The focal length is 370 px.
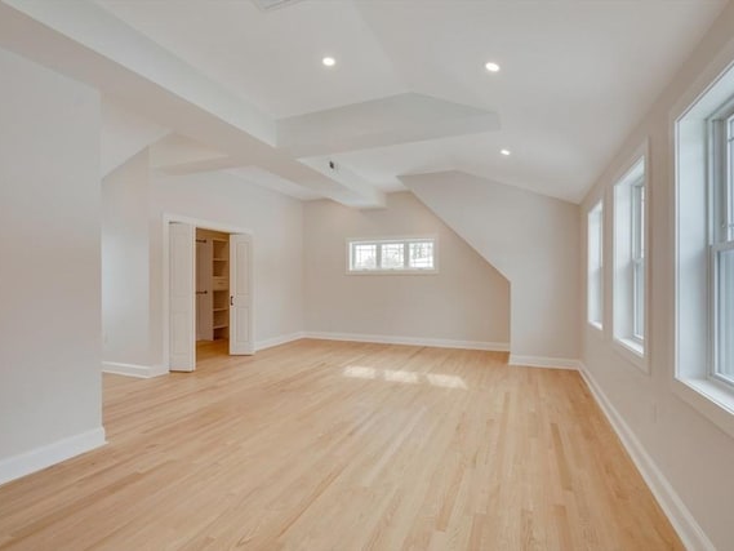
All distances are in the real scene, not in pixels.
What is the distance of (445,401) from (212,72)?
374 centimetres

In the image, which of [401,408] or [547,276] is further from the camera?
[547,276]

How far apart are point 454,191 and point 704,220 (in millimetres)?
4011

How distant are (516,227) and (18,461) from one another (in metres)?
5.71

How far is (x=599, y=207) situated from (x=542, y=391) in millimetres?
2214

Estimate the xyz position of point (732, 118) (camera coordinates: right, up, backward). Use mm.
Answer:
(1779, 765, -1704)

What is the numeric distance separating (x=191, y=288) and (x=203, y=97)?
122 inches

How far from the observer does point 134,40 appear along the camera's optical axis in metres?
2.51

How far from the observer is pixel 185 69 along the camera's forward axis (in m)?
2.87

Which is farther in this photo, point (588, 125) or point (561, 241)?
point (561, 241)

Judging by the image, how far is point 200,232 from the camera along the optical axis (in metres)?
8.00

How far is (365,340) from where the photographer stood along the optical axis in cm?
751

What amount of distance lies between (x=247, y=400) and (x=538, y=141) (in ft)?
13.0

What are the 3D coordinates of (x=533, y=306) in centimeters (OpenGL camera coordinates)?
(251, -47, -541)

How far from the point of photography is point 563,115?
2.77m

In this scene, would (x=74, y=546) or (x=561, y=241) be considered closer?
(x=74, y=546)

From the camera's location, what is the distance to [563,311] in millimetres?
5237

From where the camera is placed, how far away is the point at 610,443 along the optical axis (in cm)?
280

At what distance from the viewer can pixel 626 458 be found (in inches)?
100

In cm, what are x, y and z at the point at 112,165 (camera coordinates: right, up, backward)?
(-340, 147, -508)

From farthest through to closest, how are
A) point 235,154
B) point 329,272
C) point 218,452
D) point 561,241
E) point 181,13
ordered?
1. point 329,272
2. point 561,241
3. point 235,154
4. point 218,452
5. point 181,13

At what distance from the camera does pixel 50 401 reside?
268 cm

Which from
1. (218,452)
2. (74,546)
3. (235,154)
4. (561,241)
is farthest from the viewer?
(561,241)
